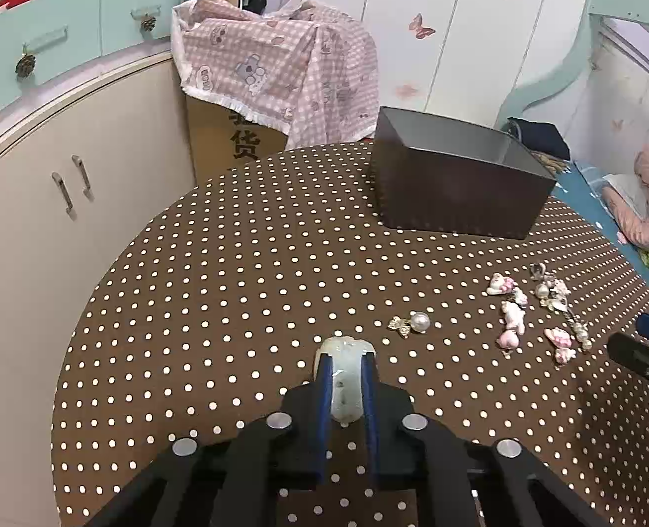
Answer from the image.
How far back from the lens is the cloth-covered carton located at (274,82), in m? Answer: Roughly 0.702 m.
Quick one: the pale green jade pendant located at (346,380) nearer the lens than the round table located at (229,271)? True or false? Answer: True
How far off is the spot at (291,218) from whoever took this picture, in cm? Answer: Roughly 23.2 cm from the viewpoint.
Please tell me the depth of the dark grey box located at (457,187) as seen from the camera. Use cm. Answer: Somewhere near 20.3 cm.
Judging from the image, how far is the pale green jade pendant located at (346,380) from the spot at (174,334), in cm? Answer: Looks like 9.9 cm.
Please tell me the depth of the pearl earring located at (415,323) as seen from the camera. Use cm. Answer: Estimated at 16.4 cm.
